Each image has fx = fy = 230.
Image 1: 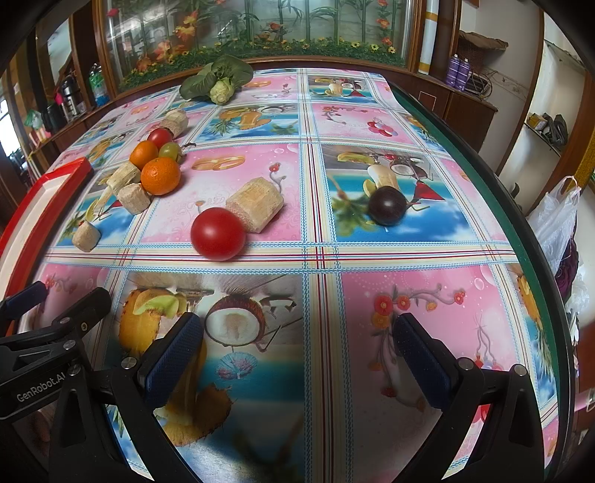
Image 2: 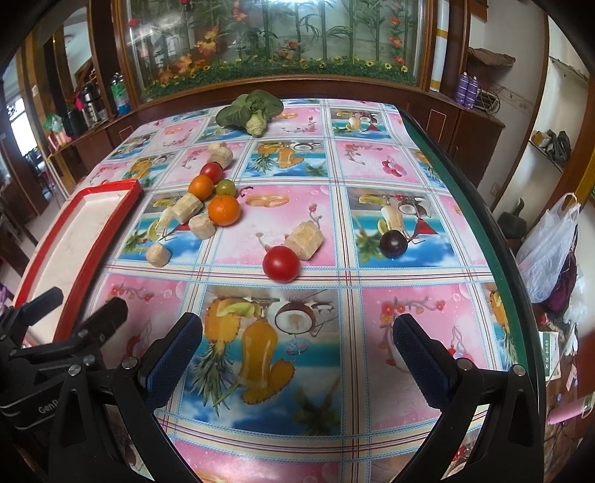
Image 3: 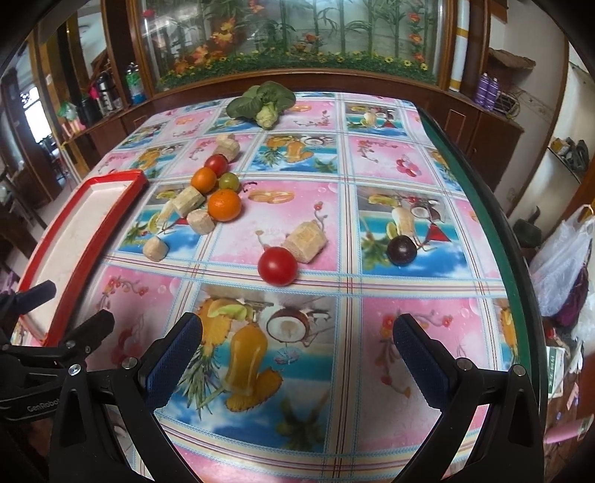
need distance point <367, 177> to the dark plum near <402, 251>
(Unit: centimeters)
~13.3 cm.
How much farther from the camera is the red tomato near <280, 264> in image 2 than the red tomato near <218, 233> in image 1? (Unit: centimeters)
7.1 cm.
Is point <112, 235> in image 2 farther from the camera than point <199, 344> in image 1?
Yes.
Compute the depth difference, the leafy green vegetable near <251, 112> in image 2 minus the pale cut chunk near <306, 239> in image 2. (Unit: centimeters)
~17.2 cm.
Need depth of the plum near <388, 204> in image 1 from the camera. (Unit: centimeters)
~13.6 cm.
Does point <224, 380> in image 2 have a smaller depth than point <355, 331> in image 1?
No.
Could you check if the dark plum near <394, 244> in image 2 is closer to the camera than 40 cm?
Yes.
